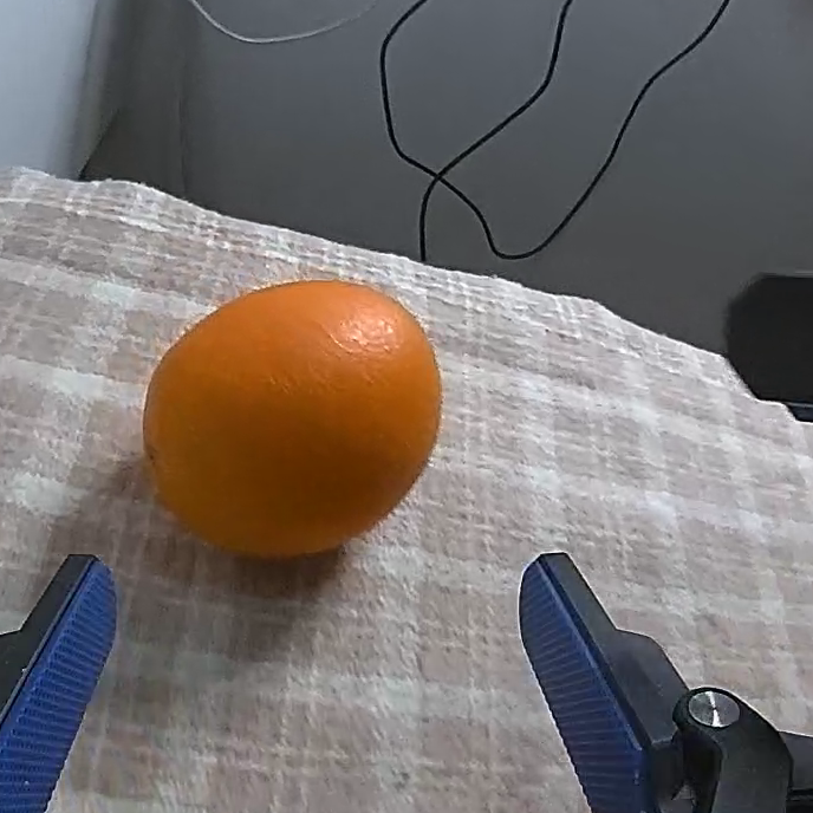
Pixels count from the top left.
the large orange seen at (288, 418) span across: 71 millimeters
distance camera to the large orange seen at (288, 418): 154 millimeters
